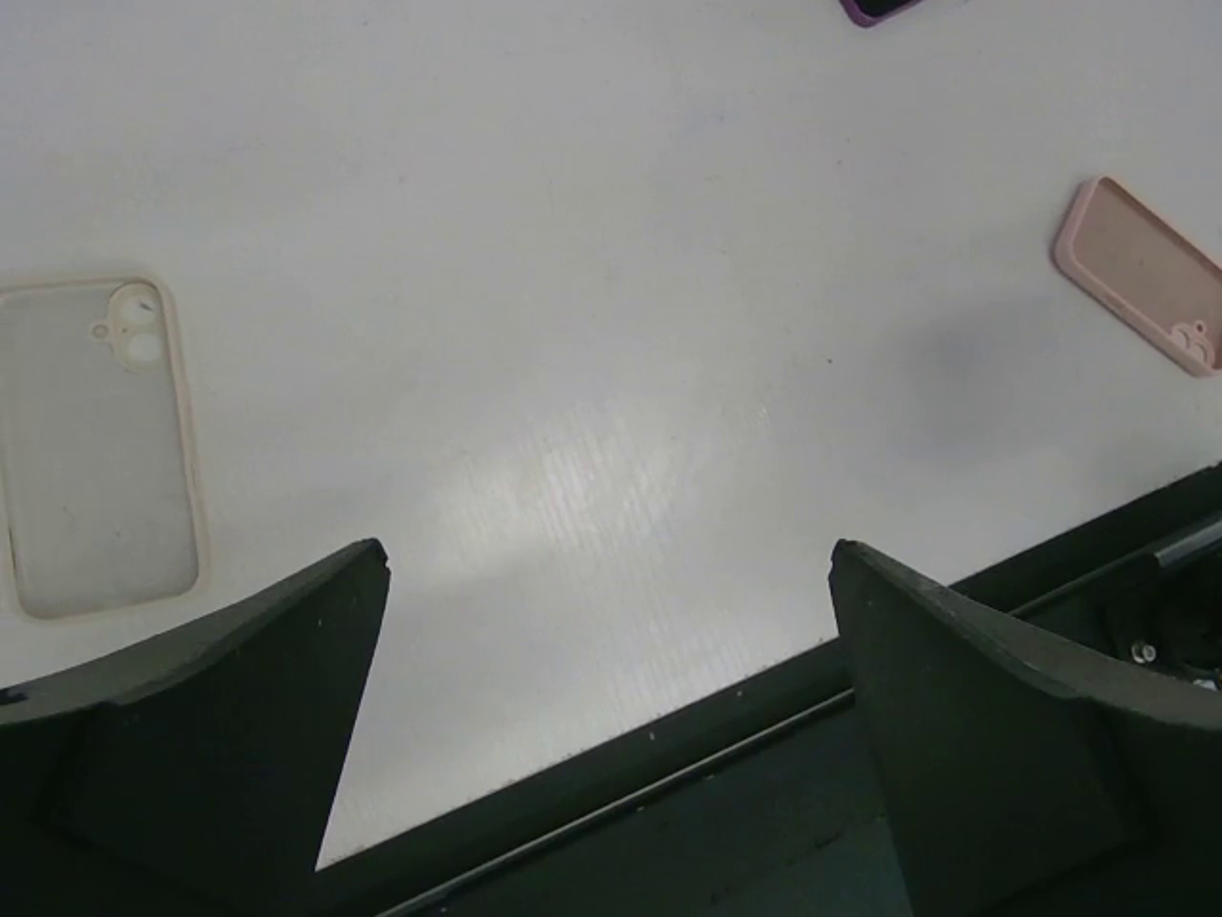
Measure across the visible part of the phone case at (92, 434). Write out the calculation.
Physical span ≈ 14.6 cm
Edge pixels: (73, 281), (114, 606)
Span in the image = √((114 - 73)² + (606 - 281)²) = 328 px
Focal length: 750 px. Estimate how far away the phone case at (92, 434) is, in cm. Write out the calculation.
Depth = focal length × physical span / span in the image = 750 × 14.6 / 328 = 33.4 cm
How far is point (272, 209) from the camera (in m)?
0.357
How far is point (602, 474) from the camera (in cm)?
38.8
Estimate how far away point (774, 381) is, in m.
0.419
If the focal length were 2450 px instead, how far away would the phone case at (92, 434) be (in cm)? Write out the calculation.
Depth = focal length × physical span / span in the image = 2450 × 14.6 / 328 = 109.1 cm
